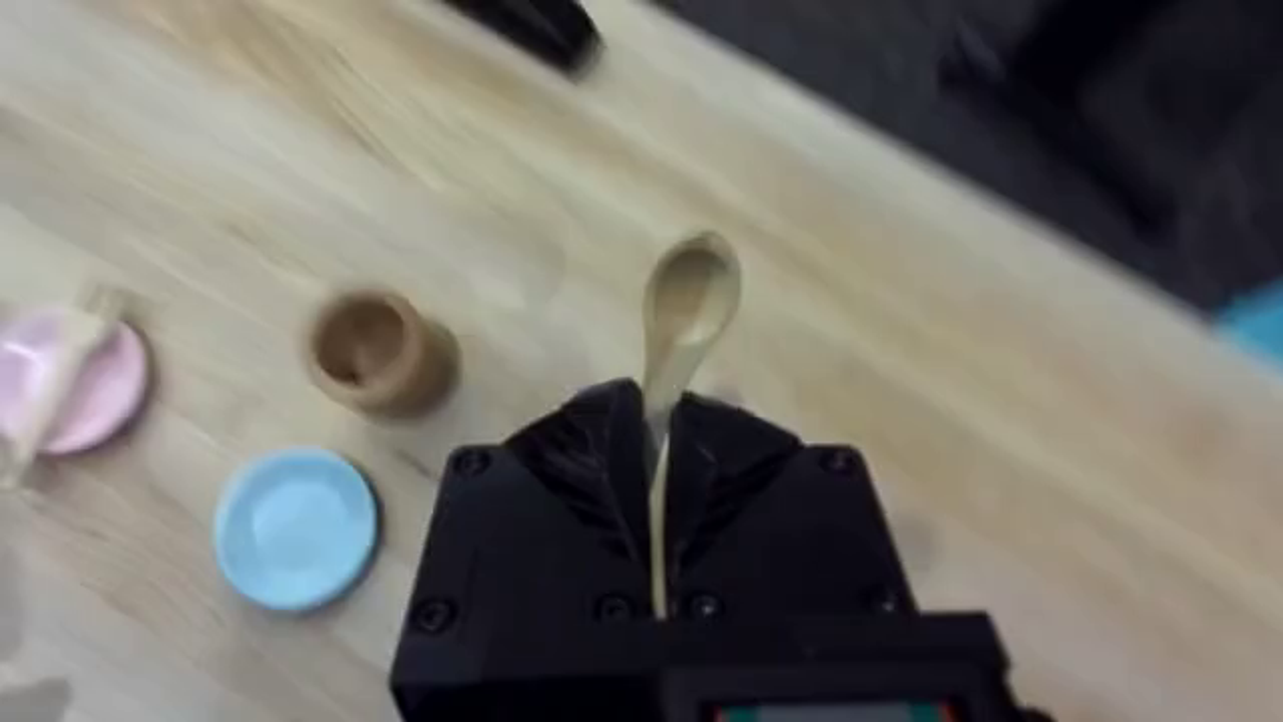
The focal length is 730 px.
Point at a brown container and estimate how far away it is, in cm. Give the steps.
Location: (381, 349)
Edge pixels: (359, 410), (406, 300)
Size in the image = √((406 - 359)² + (410 - 300)²) = 120 px
True size ≈ 5.8 cm
Distance from the camera = focal length × true size / size in the image = 730 × 5.8 / 120 = 35.3 cm
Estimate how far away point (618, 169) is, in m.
0.448
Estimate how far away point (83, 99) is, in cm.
43.3
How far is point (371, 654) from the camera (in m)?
0.372
